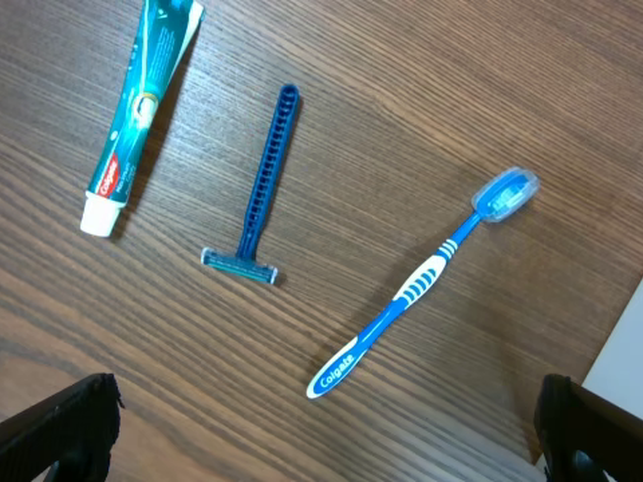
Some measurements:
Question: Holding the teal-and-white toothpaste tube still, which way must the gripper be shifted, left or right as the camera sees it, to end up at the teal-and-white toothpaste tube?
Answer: left

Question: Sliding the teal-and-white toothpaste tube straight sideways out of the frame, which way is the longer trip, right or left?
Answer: right

